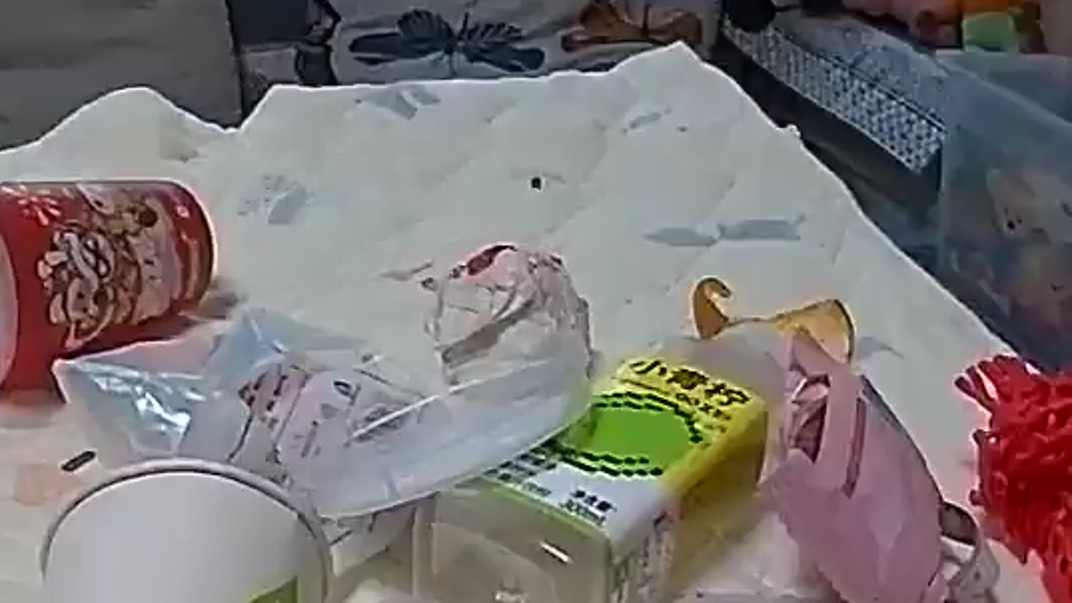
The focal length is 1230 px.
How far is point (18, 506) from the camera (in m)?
0.390
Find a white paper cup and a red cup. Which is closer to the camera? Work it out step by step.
White paper cup: pixel (186, 576), depth ≈ 27.1 cm
Red cup: pixel (20, 278), depth ≈ 41.0 cm
Depths: 27.1 < 41.0
Closer: white paper cup
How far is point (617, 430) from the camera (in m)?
0.346
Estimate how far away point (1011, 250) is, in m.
1.158
